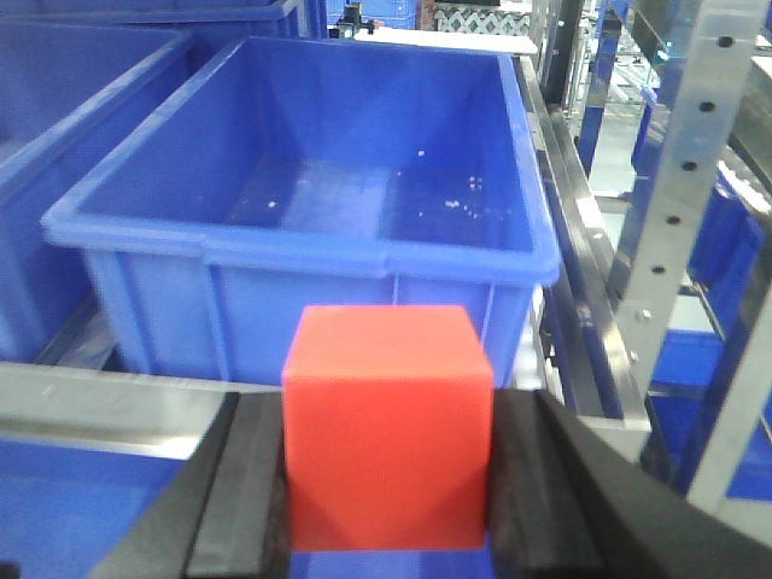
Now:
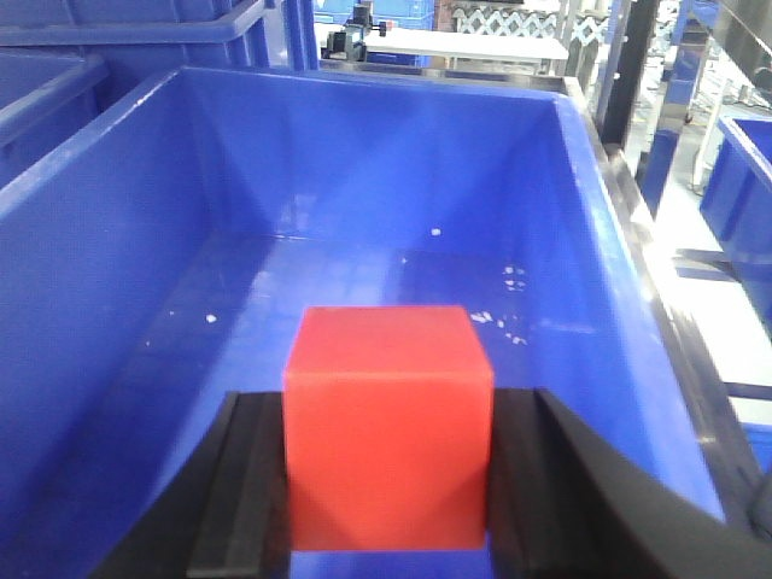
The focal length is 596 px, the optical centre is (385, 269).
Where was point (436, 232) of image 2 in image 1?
[421, 153]
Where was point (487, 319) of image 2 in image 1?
[456, 204]
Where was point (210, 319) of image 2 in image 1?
[271, 204]
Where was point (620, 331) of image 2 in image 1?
[515, 154]
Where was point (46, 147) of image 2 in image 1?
[164, 88]
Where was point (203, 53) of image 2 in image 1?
[260, 28]
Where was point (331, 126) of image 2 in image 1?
[348, 77]
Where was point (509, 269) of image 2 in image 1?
[472, 178]
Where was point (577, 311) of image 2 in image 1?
[502, 166]
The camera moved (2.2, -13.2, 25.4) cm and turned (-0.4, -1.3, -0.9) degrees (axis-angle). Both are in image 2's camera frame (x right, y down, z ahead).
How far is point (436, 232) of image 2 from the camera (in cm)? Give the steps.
Match in image 1: (421, 153)
Lens distortion: small
With the camera's turn undone = (421, 153) rotated by (0.4, 1.3, 0.9) degrees = (437, 149)
Parallax in y = 149 − 232 = -83 px
Pixels from centre = 149 − 269 = -120 px
Depth = (focal length × move down − pixels from centre × move ahead) / parallax = (596 × (-13.2) − (-120) × 25.4) / (-83) = (-7867.2 − (-3048)) / (-83) = -4819.2 / (-83) = 58.1 cm
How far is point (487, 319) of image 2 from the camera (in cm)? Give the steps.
Match in image 1: (456, 204)
Lens distortion: small
With the camera's turn undone = (456, 204) rotated by (0.4, 1.3, 0.9) degrees = (471, 201)
Parallax in y = 201 − 319 = -118 px
Pixels from centre = 201 − 269 = -68 px
Depth = (focal length × move down − pixels from centre × move ahead) / parallax = (596 × (-13.2) − (-68) × 25.4) / (-118) = (-7867.2 − (-1727.2)) / (-118) = -6140 / (-118) = 52.0 cm
